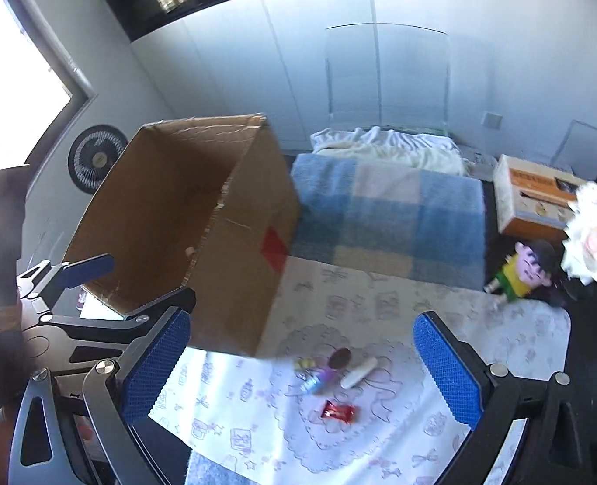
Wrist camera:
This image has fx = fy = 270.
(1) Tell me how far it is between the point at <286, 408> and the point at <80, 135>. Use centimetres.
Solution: about 90.7 centimetres
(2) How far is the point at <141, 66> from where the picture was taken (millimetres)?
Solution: about 1124 millimetres
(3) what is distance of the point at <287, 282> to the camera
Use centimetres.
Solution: about 44.5 centimetres
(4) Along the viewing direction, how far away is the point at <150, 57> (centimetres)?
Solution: about 106.5 centimetres
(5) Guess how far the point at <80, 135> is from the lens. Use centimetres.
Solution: about 58.0 centimetres
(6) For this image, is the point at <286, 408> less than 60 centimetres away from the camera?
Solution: yes
